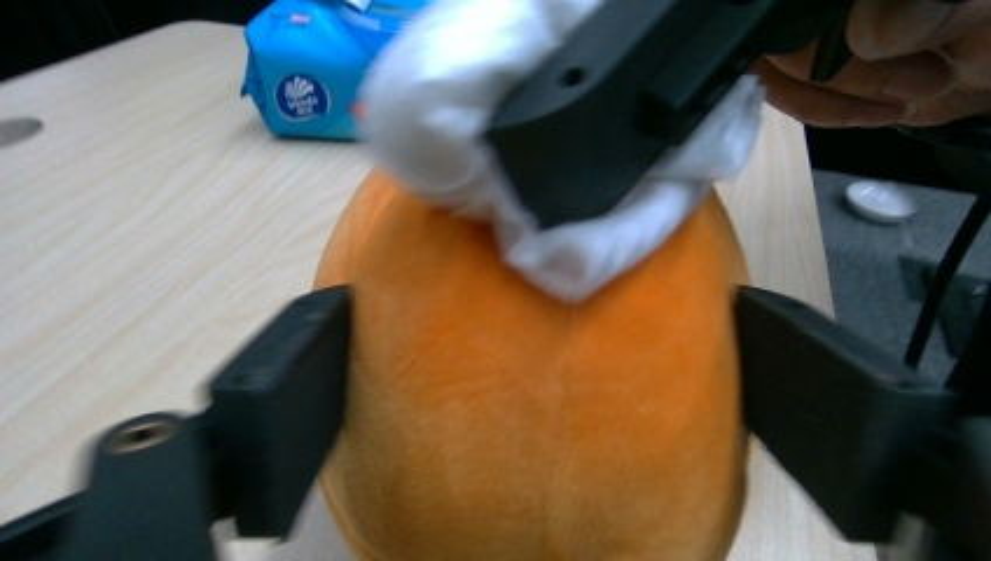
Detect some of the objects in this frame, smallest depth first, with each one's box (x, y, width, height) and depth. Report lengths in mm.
- blue wipes packet: [241, 0, 189, 140], 297 mm
- white round object: [846, 180, 70, 44], 1363 mm

